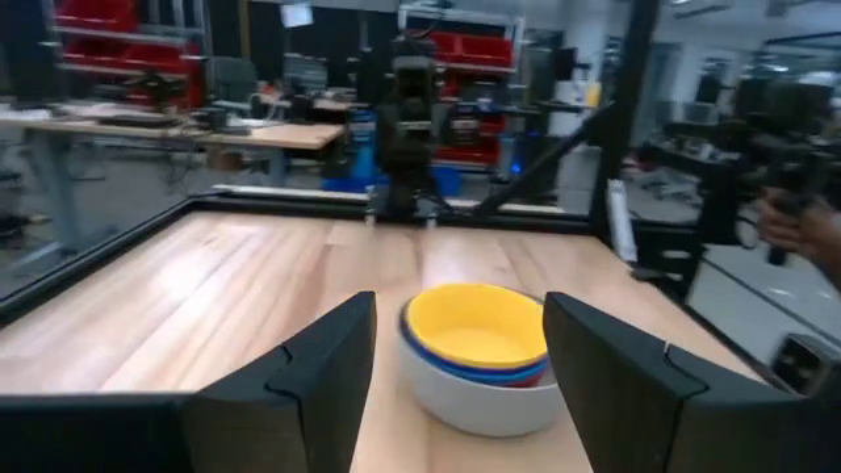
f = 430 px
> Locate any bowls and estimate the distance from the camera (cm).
(459, 371), 29.6 centimetres
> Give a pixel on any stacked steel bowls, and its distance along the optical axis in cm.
not in frame
